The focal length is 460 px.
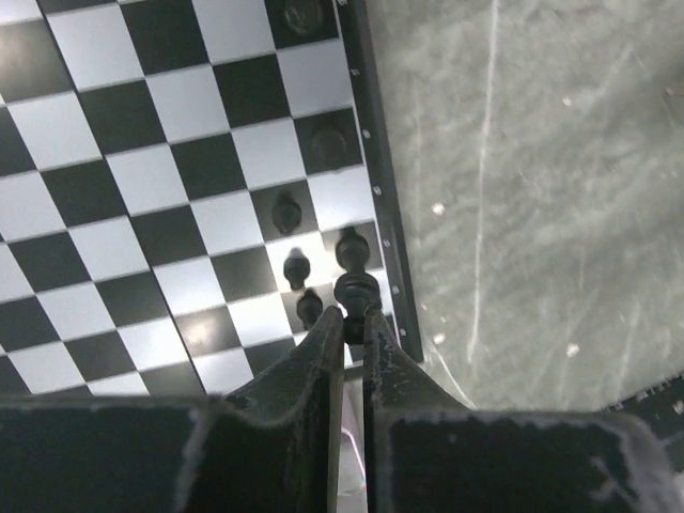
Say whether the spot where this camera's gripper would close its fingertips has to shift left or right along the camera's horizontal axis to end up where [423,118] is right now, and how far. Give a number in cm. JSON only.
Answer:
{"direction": "right", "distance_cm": 4.1}

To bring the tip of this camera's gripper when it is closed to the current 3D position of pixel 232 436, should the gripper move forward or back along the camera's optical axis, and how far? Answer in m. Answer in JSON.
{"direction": "back", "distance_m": 0.113}

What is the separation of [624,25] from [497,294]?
17.6 cm

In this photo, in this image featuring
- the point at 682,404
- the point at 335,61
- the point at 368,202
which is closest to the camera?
the point at 335,61

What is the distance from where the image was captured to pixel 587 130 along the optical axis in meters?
0.27

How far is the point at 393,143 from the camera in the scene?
263mm

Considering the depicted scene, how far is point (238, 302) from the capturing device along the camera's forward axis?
276 mm

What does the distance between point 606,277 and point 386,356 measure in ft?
0.91

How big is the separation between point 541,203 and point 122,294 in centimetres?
25.6

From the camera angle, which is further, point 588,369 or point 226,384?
point 588,369

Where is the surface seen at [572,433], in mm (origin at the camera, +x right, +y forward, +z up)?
(16, 31, -12)

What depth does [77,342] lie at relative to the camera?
27.9cm

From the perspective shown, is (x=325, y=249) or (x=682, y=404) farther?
(x=682, y=404)

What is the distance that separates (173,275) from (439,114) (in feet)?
0.57

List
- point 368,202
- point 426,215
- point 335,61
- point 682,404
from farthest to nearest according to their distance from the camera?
point 682,404 → point 426,215 → point 368,202 → point 335,61

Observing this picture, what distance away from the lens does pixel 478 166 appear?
10.69 inches

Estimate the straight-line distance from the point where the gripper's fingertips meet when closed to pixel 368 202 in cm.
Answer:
11.9

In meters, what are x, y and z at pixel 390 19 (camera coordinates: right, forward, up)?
(0.025, 0.237, 0.123)

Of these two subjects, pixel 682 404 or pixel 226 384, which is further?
pixel 682 404

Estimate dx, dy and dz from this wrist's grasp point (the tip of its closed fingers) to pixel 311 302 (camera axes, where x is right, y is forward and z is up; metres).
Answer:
(-0.023, 0.127, -0.009)

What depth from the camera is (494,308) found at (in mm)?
312

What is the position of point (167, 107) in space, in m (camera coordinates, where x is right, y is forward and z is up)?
(-0.084, 0.231, 0.073)

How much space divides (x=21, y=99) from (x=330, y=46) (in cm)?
14.6

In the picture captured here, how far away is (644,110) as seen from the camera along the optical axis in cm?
26.5

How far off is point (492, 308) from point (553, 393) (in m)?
0.10

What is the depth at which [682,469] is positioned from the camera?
1.286ft

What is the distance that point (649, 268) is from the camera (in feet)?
1.02
